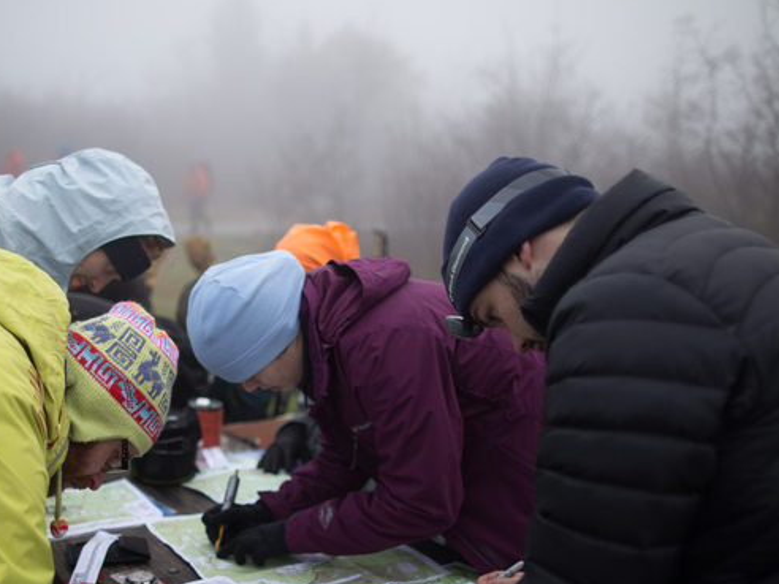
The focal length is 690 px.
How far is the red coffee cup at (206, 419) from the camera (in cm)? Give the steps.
Edges: (202, 396), (218, 446)
Actual size ≈ 21.8 cm
Size in pixels = √((218 − 202)² + (446 − 396)²) = 52 px
Distance = focal length × actual size / size in pixels = 690 × 21.8 / 52 = 289.3 cm
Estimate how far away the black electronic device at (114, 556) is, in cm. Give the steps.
Edges: (65, 554), (149, 548)
Actual size ≈ 22.5 cm
Size in pixels = √((149 − 65)² + (554 − 548)²) = 84 px
Distance = focal length × actual size / size in pixels = 690 × 22.5 / 84 = 184.8 cm
